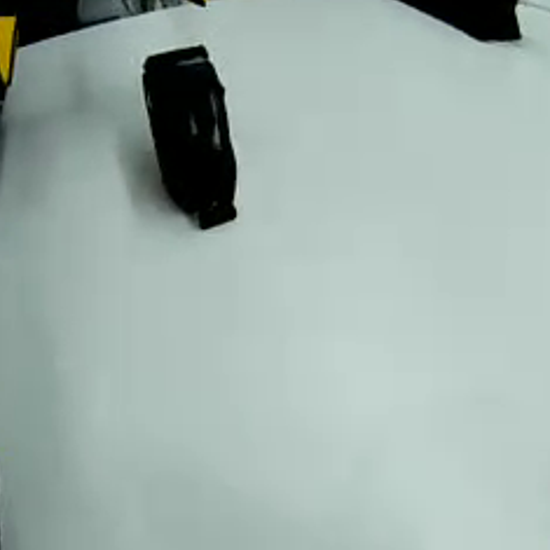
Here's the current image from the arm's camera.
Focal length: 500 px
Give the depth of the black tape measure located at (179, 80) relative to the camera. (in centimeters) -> The distance between the lens and the black tape measure located at (179, 80) is 28.8 cm.
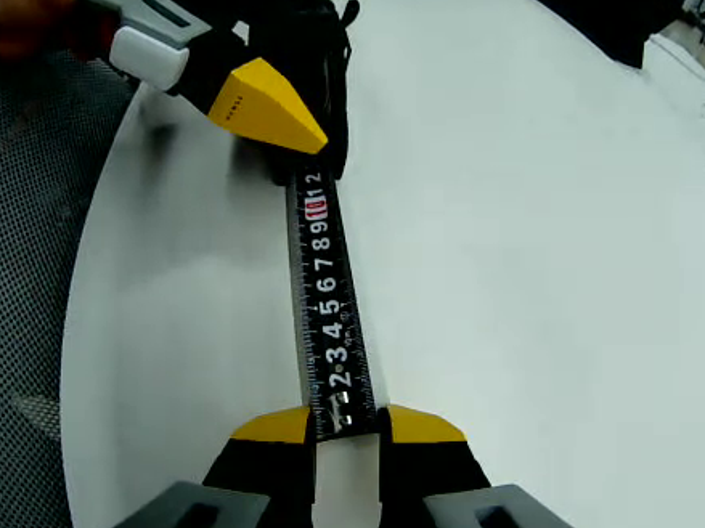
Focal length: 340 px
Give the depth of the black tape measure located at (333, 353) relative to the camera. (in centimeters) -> The distance between the lens and the black tape measure located at (333, 353) is 11.4 cm.
